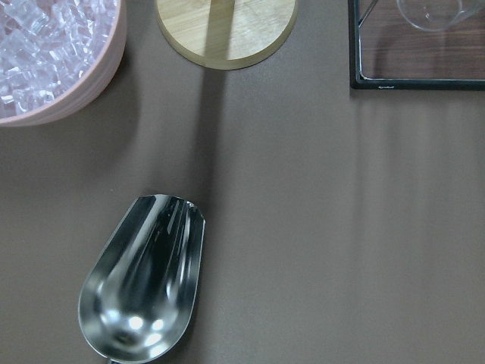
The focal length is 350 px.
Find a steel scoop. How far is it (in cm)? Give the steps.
Location: (143, 280)
Edge pixels: (100, 254), (194, 308)
Span in pixels = √((194 − 100)² + (308 − 254)²) = 108 px
Actual span ≈ 9.8 cm
Depth = focal length × actual span ÷ span in pixels = 350 × 9.8 ÷ 108 = 31.8 cm
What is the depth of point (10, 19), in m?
0.315
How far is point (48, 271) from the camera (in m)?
0.344
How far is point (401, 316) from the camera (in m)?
0.342
